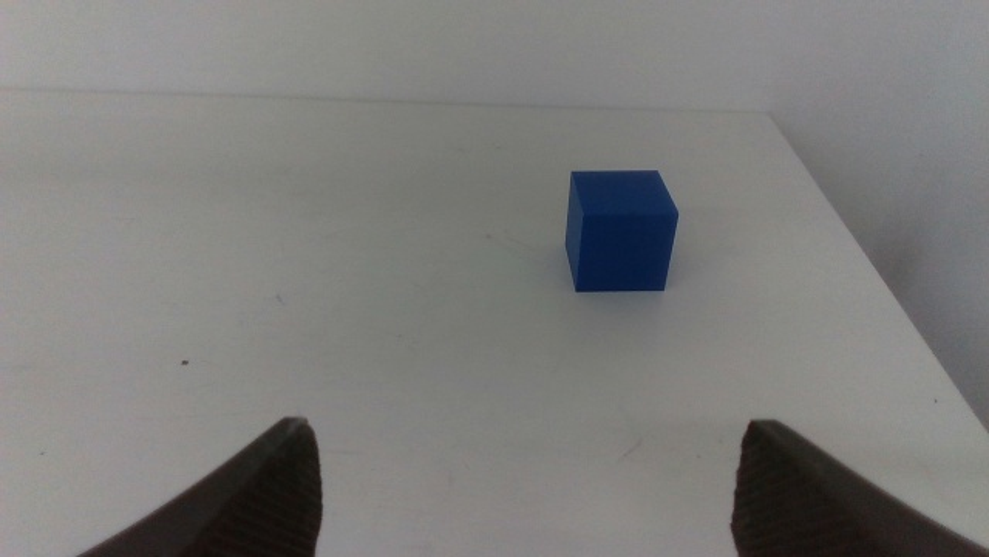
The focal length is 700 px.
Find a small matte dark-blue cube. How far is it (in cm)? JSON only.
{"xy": [623, 214], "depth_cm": 37.0}
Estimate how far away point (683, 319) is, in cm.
37.9
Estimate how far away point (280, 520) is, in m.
0.098
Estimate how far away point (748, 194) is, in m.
0.495
